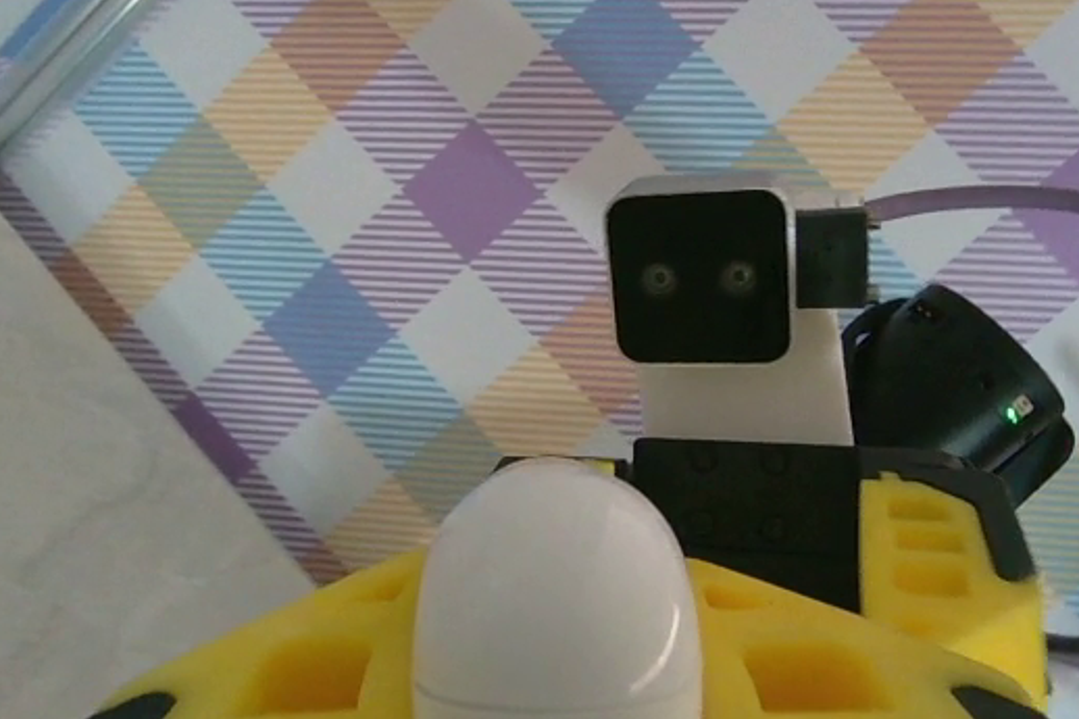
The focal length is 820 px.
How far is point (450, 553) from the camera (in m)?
0.066
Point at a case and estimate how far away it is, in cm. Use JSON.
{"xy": [555, 624], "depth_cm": 5.9}
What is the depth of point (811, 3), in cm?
65.4
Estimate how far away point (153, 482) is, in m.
0.580
